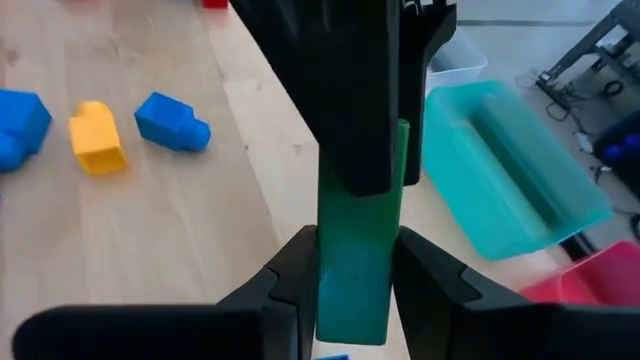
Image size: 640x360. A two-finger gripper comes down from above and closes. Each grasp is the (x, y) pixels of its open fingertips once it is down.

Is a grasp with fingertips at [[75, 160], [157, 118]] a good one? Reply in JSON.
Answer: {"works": false, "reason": "blocked"}

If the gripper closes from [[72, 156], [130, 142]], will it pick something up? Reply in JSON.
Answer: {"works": true}

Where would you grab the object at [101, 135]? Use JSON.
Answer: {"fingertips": [[71, 148], [130, 139]]}

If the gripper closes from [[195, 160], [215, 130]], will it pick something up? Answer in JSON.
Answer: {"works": true}

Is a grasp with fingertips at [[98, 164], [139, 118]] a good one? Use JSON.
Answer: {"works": false, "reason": "finger_hits_object"}

